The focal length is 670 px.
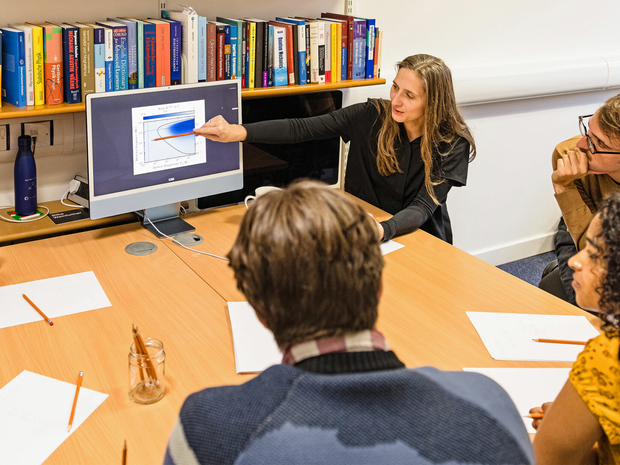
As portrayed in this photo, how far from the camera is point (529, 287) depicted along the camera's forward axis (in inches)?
77.0

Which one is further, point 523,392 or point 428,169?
point 428,169

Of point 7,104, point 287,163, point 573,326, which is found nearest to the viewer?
point 573,326

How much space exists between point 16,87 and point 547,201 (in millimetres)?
3003

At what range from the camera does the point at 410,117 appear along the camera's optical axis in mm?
2366

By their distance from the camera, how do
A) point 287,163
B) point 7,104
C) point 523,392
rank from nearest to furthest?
1. point 523,392
2. point 7,104
3. point 287,163

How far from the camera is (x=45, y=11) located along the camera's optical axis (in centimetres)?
216

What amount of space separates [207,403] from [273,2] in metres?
2.14

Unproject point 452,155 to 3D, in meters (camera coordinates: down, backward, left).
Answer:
(-0.27, -2.39, -0.50)

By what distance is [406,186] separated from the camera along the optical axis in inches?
98.6

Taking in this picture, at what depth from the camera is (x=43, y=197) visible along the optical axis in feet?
7.79

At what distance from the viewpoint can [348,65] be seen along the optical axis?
2652mm

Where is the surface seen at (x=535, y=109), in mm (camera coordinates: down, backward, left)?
(-649, -3616, -1181)

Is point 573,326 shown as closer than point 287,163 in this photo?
Yes

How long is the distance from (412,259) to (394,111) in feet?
1.90

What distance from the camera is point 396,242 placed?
223 cm

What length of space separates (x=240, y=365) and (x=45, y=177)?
1.30 m

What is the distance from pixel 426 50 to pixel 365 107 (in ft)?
2.55

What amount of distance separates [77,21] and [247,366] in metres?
1.44

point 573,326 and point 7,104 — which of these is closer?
point 573,326

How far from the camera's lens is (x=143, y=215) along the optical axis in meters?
2.26

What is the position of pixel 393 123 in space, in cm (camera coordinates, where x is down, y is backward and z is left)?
(-39, -242, -30)

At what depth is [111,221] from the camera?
2.28 m
